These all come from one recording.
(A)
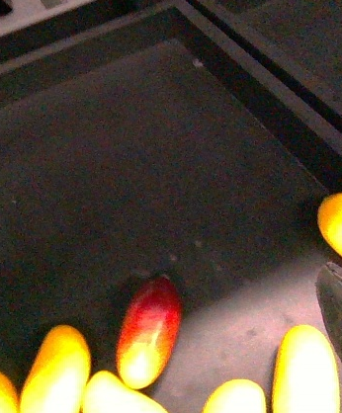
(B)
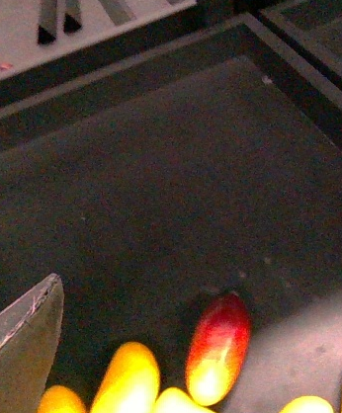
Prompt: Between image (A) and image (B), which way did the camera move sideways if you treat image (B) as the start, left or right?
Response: Right.

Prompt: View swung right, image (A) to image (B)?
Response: No.

